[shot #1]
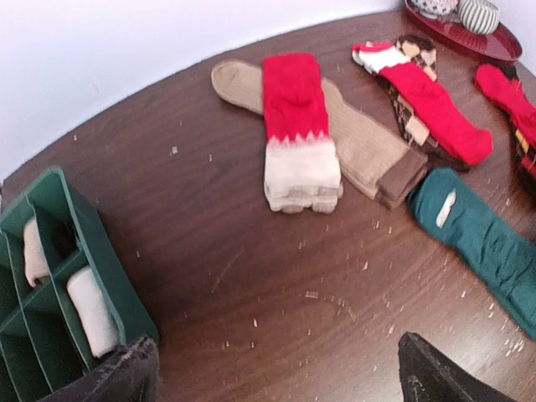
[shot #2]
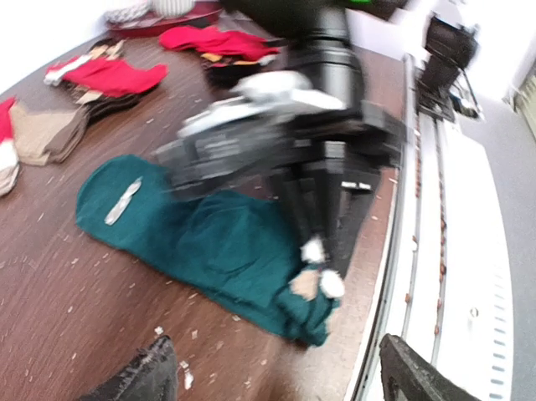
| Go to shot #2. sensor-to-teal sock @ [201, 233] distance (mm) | 194 |
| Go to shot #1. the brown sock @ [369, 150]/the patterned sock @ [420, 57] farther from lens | patterned sock |
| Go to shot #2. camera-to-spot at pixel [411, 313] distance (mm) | 181 |
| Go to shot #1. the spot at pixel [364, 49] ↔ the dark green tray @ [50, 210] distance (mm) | 501 |
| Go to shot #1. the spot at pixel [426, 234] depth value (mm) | 276 |
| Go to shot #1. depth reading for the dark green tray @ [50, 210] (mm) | 276 |
